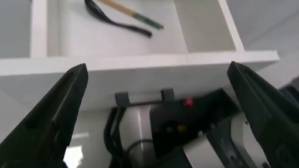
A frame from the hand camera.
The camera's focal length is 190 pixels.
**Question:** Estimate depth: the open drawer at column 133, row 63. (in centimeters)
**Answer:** 23.1 cm

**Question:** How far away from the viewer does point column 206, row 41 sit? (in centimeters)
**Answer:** 41.5 cm

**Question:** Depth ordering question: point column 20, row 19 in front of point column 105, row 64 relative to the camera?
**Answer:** No

